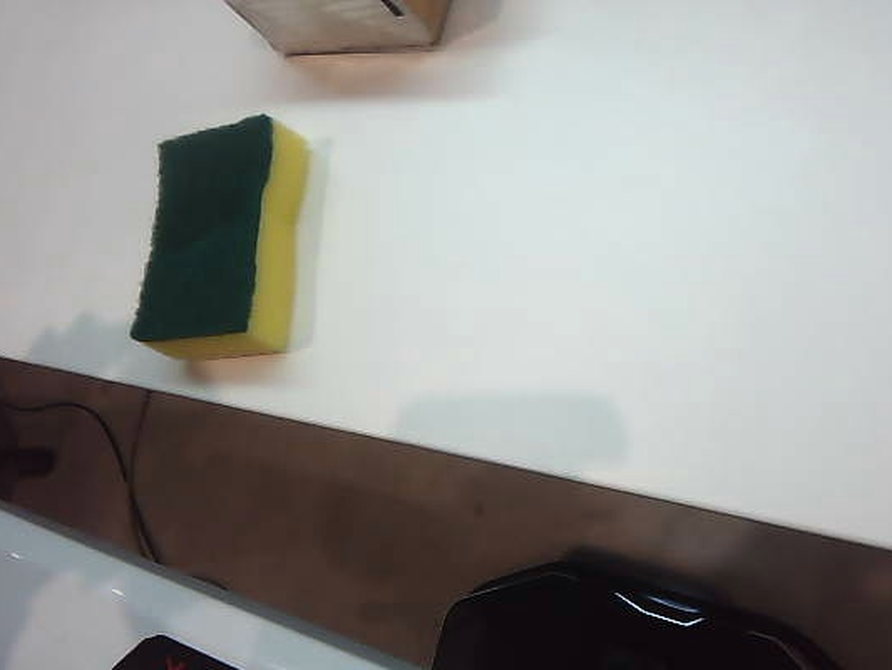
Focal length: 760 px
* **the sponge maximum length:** 4.3 inches
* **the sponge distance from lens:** 13.4 inches
